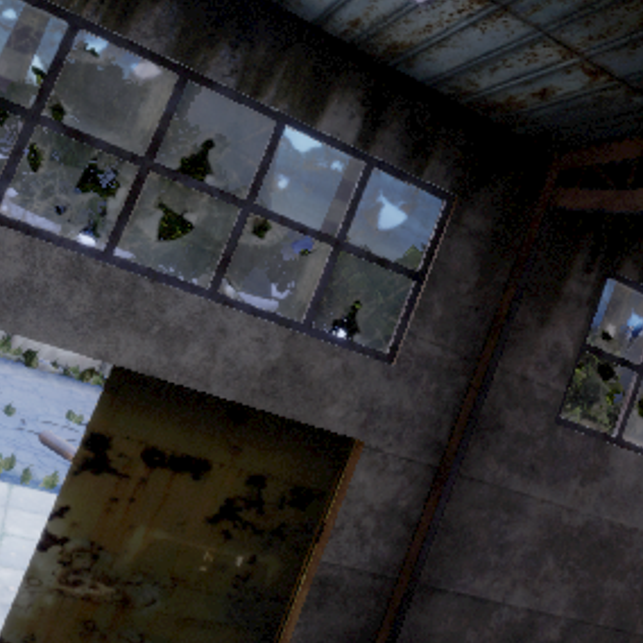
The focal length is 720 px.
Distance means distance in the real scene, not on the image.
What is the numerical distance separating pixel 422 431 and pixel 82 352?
3.87 metres

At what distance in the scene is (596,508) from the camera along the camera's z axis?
382 inches

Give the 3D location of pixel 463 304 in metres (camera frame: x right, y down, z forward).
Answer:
(1.70, -0.24, 8.53)

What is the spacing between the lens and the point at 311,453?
850 cm

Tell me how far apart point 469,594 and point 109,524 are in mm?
4371

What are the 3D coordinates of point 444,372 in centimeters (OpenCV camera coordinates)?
(148, 55, 861)

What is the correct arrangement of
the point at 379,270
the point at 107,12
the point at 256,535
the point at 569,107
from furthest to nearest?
the point at 379,270, the point at 256,535, the point at 569,107, the point at 107,12

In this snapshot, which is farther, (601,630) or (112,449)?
(601,630)

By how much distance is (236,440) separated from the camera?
8191 millimetres

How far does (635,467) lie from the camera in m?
9.81

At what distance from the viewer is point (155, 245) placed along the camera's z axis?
30893 mm

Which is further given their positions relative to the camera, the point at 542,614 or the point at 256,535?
the point at 542,614

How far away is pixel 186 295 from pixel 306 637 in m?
4.09

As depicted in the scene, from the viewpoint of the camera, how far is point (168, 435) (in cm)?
794

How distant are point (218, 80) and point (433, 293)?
3.39 meters

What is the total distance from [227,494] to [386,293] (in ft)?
68.9

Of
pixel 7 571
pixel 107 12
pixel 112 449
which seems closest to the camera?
pixel 107 12

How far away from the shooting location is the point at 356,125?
25.3 feet

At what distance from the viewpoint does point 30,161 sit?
2463 cm

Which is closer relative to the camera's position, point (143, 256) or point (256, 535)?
point (256, 535)

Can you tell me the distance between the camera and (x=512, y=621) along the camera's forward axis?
956 cm

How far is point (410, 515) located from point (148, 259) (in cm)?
2296

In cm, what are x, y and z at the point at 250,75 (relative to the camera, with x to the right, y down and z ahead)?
(-72, -256, 726)
